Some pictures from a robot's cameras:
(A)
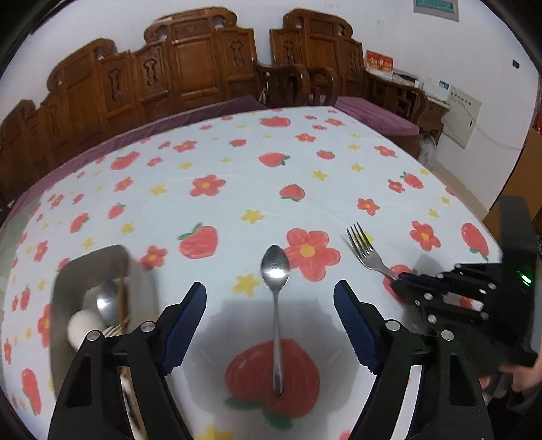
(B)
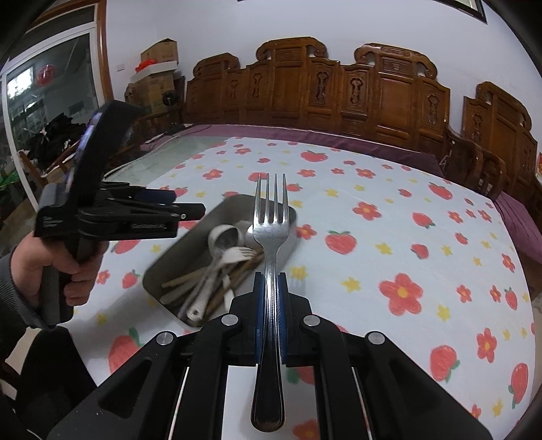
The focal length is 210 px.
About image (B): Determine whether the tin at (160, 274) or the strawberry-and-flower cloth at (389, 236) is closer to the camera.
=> the tin
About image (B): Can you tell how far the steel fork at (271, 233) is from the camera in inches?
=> about 5.7 inches
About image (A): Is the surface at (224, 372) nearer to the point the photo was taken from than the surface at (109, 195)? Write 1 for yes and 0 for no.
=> 1
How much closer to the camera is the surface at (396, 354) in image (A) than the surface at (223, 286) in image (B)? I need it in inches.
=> 8.0 inches
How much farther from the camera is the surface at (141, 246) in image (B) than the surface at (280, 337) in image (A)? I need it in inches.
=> 6.4 inches
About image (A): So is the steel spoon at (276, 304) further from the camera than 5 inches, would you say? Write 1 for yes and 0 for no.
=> 1
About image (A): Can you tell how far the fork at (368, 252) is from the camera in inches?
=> about 8.7 inches
